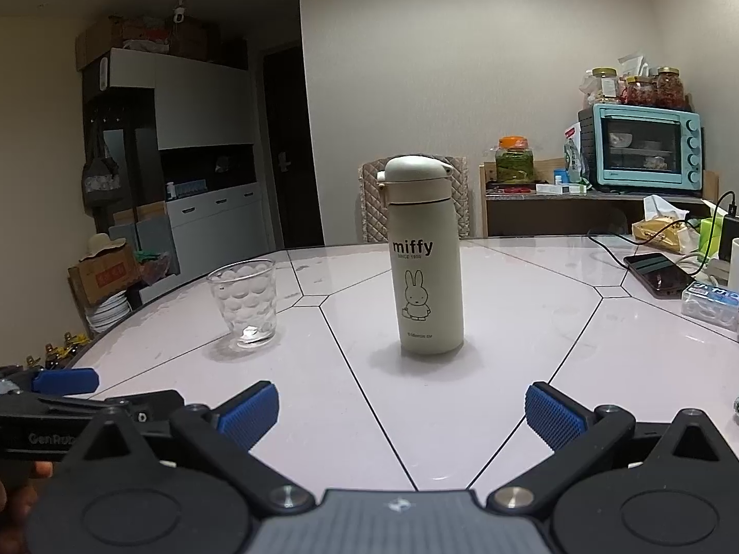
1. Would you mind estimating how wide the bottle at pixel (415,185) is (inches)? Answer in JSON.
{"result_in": 2.5}
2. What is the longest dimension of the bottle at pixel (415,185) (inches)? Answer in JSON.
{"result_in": 7.4}
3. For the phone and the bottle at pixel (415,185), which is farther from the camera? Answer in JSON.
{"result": "phone"}
